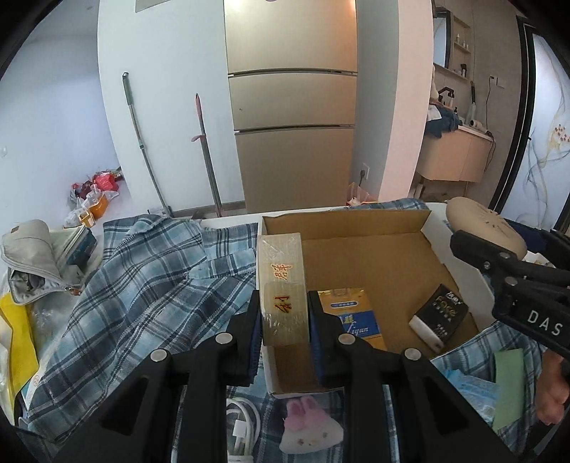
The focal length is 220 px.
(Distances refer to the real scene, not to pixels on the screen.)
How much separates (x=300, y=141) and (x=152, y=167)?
109.1 cm

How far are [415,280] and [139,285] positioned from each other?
0.314 meters

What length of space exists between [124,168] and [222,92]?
898mm

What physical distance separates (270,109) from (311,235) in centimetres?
71.3

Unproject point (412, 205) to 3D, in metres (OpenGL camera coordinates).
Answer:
(0.230, 0.063, -0.343)

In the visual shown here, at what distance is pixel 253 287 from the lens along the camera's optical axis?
0.228 meters

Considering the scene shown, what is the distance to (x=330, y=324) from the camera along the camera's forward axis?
86 mm

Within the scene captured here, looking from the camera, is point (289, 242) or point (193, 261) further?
point (193, 261)

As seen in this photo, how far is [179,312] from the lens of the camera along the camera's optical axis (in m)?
0.191

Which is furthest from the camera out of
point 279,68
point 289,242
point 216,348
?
point 279,68

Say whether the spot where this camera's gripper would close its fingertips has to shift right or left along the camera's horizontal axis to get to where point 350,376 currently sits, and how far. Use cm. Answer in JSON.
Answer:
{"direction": "right", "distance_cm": 2.1}

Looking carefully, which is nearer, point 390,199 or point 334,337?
point 334,337

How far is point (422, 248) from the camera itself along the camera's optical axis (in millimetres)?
261

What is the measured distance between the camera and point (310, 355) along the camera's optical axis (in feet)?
0.554

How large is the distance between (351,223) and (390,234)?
0.067 metres

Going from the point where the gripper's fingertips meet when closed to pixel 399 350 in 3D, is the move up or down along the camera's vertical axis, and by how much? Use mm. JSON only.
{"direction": "down", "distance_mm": 67}

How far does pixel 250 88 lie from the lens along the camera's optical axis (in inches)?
26.85

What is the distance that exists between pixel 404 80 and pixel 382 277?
1085mm

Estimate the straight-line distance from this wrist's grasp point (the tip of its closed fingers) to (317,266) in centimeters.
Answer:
11.8

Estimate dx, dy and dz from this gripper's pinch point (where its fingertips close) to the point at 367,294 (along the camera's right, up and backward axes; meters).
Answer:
(0.087, -0.022, -0.084)

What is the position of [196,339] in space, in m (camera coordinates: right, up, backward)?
(-0.082, -0.093, -0.178)

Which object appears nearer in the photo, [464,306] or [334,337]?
[334,337]

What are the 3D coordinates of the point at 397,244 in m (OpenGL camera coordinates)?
(0.151, -0.005, -0.266)

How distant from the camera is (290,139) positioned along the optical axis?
2.795ft

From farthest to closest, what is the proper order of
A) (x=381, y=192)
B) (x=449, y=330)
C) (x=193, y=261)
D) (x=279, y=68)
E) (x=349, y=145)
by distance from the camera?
1. (x=381, y=192)
2. (x=349, y=145)
3. (x=279, y=68)
4. (x=193, y=261)
5. (x=449, y=330)

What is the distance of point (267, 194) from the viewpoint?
1026 mm

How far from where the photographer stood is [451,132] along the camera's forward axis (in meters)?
0.900
